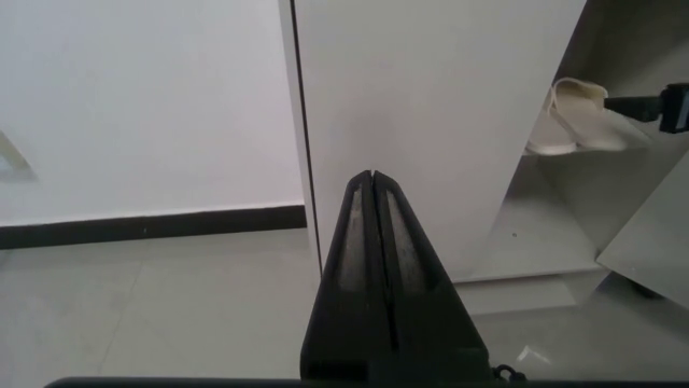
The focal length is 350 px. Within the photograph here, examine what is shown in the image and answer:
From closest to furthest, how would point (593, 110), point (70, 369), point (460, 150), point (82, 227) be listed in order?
point (460, 150) → point (593, 110) → point (70, 369) → point (82, 227)

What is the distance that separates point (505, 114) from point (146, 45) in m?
0.495

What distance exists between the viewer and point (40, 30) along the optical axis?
48.6cm

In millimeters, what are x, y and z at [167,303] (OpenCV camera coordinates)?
(-326, 198, 657)

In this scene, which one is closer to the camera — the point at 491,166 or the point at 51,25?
the point at 491,166

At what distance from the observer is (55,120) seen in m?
0.570

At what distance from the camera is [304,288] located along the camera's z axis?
673mm

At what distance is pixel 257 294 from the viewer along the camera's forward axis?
2.187ft

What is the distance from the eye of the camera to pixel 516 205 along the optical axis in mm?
643

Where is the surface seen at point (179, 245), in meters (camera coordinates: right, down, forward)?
(-0.341, 0.099, 0.740)

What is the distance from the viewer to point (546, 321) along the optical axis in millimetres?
636

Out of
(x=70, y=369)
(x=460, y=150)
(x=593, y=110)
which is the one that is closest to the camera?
(x=460, y=150)

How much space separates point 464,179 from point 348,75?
180 millimetres

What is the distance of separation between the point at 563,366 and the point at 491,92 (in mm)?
525

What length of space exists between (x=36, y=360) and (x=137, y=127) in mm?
437

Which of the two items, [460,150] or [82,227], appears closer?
[460,150]

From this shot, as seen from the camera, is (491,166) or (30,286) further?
(30,286)

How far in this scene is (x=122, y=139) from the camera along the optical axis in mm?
601

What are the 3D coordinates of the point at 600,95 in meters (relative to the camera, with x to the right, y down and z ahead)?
(0.366, -0.145, 0.485)

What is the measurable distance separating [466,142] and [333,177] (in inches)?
5.50

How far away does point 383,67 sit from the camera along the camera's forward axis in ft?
0.952

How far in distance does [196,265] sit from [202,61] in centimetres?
39.5

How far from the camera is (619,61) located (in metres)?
0.503
